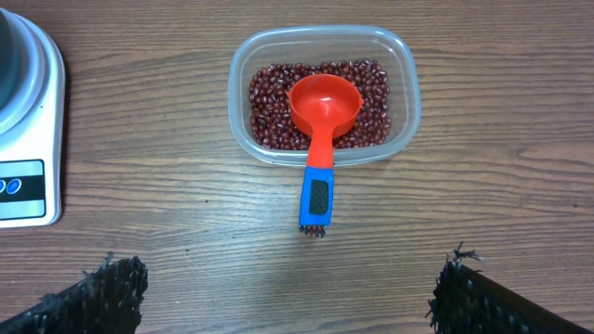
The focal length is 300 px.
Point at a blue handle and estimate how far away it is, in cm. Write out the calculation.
Position in the image: (316, 191)
Edges: (315, 224), (318, 168)
Size in pixels = √((318 - 315)² + (224 - 168)²) = 56 px
True size ≈ 4.3 cm
Depth = focal length · true size / size in pixels = 300 · 4.3 / 56 = 23.0 cm
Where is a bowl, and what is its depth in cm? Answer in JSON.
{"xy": [314, 44], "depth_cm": 26.9}
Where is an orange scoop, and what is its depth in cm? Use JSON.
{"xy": [325, 96], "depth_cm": 29.4}
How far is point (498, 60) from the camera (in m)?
0.340
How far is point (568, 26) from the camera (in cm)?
34.9
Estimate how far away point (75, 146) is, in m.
0.310
